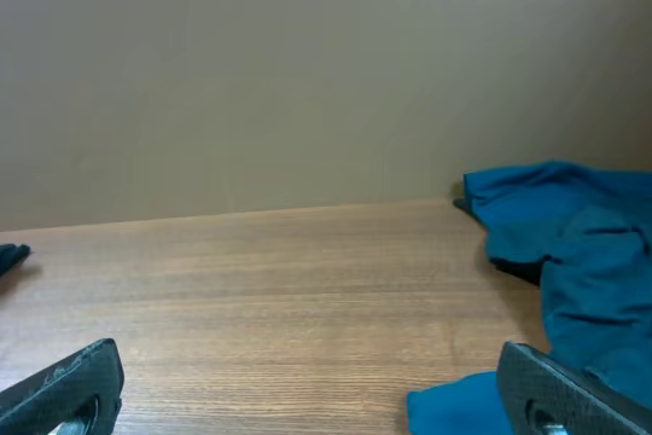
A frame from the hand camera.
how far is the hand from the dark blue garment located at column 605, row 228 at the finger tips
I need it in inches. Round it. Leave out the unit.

16

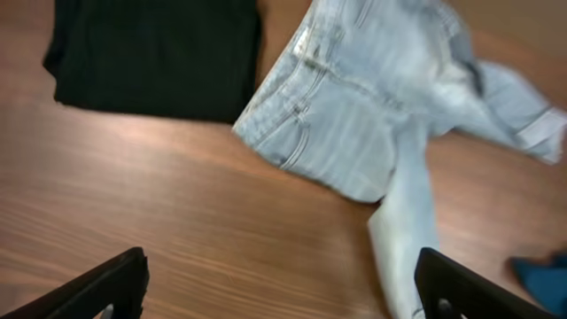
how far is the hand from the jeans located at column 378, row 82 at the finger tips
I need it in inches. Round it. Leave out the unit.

17

